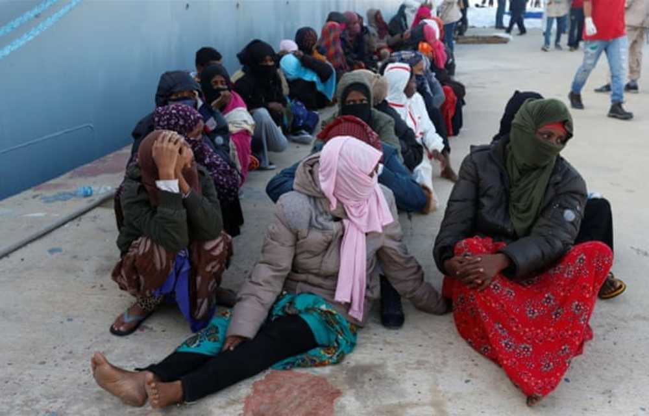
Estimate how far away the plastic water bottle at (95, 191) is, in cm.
448.0
